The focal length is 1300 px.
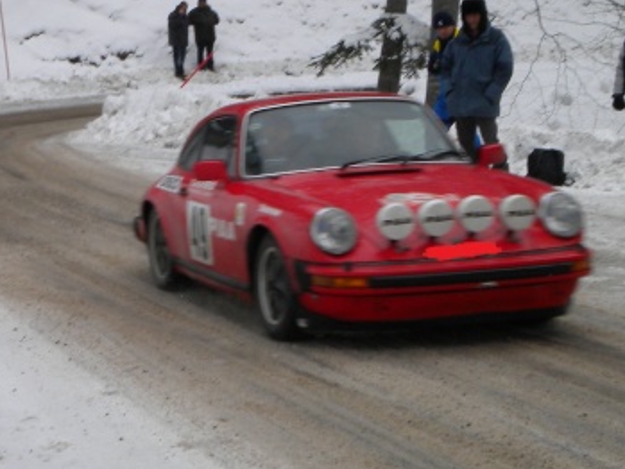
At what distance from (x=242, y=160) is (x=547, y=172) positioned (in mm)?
4678

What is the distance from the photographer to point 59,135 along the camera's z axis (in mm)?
21140

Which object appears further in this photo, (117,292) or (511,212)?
(117,292)

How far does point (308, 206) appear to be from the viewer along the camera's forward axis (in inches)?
290

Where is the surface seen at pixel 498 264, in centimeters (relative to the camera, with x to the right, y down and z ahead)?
(99, 16, 715)

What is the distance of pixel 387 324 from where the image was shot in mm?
7196

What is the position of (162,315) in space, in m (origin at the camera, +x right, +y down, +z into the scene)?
(-0.98, 0.53, 8.48)

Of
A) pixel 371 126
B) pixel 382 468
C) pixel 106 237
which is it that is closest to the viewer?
pixel 382 468

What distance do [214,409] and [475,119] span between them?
7109 mm

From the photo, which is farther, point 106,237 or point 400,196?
point 106,237

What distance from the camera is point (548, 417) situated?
5.98 metres

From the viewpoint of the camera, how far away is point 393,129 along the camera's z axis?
8.60 m

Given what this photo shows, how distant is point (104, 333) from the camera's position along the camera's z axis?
8019 mm

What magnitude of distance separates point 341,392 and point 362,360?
62 cm

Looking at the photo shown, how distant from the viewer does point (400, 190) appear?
7.51m

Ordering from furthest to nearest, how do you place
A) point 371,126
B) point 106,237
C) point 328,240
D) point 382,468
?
1. point 106,237
2. point 371,126
3. point 328,240
4. point 382,468

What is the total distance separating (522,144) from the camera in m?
16.1

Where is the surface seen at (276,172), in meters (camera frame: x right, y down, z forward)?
(-0.23, -0.39, 8.31)

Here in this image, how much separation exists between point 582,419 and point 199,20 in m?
28.7

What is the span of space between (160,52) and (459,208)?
29569 mm

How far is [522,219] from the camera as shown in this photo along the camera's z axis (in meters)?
7.34

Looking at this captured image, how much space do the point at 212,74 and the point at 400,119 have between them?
25778 millimetres

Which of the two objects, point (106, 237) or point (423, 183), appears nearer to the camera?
point (423, 183)
